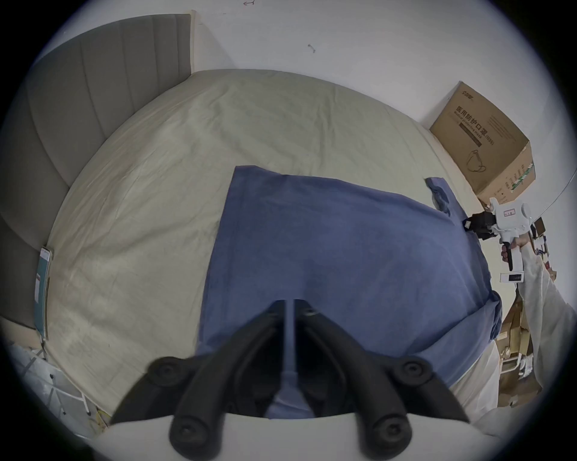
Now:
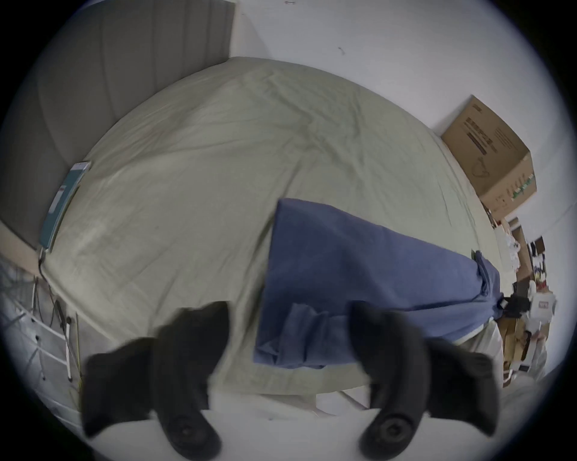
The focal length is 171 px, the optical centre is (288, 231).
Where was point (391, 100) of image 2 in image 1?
[372, 97]
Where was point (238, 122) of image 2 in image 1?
[163, 192]
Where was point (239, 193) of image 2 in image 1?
[162, 312]
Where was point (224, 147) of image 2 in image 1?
[145, 241]
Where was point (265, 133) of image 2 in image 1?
[190, 206]
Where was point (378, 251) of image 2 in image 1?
hidden
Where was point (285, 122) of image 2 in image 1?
[219, 176]
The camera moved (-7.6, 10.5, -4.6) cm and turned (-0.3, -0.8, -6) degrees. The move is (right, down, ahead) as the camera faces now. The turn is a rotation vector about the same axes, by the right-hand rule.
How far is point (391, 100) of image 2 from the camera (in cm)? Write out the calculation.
Same point in image 1: (372, 97)
Lens distortion: too large to triangulate
Depth by eye ≈ 72.9 cm
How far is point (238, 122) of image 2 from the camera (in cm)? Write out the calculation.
Same point in image 1: (163, 192)
Lens distortion: too large to triangulate
Depth by eye ≈ 23.1 cm
